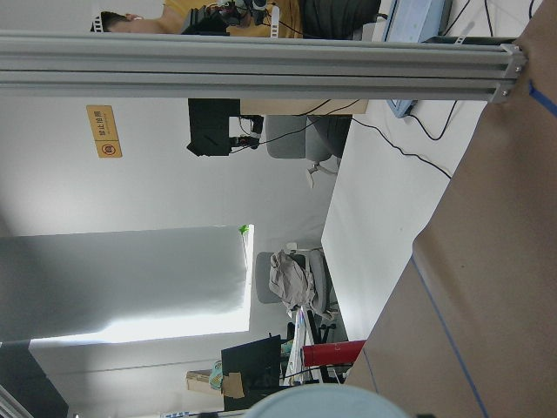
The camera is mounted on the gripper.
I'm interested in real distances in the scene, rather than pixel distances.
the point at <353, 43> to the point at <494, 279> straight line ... 37.9 cm
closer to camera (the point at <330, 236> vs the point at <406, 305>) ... The point at <406, 305>
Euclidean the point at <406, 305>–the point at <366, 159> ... 56.1 cm
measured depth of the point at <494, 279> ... 56.9 cm
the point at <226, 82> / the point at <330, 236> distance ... 131.6 cm
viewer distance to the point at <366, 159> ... 127.1 cm
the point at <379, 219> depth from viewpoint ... 120.3 cm
